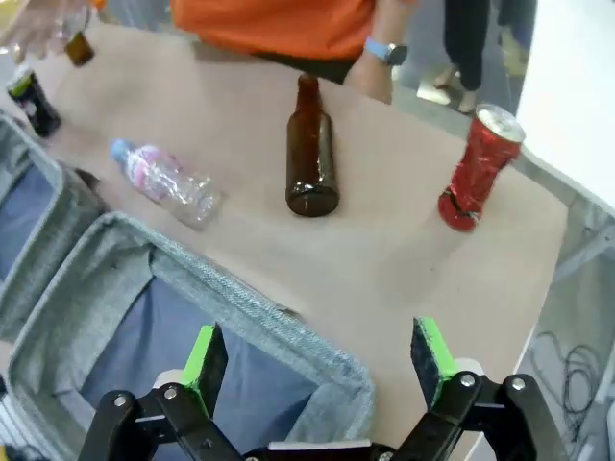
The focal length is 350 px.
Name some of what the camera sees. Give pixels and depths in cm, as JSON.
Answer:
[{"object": "black-and-silver can", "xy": [32, 101], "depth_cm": 40.8}, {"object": "red can", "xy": [479, 168], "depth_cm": 27.8}]

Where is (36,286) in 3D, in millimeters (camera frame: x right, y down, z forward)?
(-294, 54, 296)

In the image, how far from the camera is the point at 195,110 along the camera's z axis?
44.9 cm

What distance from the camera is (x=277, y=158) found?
39.9 cm

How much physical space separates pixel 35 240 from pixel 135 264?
0.11 m

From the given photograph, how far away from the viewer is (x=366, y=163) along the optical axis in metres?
0.39

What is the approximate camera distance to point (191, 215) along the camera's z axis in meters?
0.37

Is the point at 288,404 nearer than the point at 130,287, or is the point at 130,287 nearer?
the point at 288,404

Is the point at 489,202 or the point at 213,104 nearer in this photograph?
the point at 489,202

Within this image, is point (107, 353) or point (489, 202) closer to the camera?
point (107, 353)

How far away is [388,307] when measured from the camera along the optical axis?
0.32 meters

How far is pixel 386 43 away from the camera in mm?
424

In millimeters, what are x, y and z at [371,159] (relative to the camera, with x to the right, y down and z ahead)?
(73, -89, 390)

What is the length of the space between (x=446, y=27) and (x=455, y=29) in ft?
0.23

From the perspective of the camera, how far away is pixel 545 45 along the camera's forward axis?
50.6cm

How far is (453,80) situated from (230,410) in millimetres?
1832

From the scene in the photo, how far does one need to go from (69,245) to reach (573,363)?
1553 millimetres

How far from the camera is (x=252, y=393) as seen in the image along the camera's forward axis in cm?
28.4
